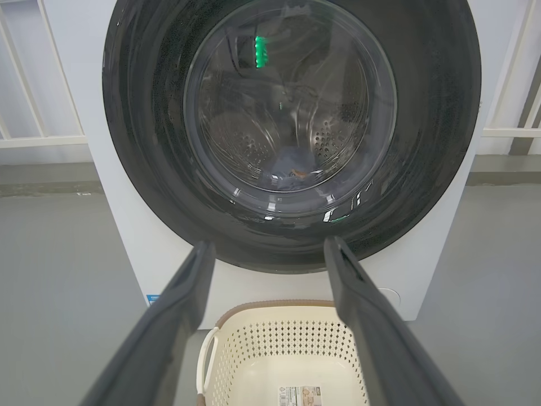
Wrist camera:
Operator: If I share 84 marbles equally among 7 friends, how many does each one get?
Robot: 12 marbles
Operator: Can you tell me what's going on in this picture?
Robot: A gripper's two dark fingers reach toward a white front-loading washing machine with a cream perforated basket on the grey floor in front of it.
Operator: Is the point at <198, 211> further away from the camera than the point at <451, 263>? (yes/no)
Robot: no
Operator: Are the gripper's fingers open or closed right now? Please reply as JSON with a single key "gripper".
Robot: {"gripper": "open"}
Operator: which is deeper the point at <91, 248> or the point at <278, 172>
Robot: point at <91, 248>
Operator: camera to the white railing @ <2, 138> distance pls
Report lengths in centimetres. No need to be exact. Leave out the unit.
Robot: 108
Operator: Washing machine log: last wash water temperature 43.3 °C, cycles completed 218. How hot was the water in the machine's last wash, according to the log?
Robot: 43.3 °C
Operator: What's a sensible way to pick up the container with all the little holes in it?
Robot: Grip it by its rim or handle.
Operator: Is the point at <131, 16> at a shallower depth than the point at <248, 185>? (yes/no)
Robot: yes
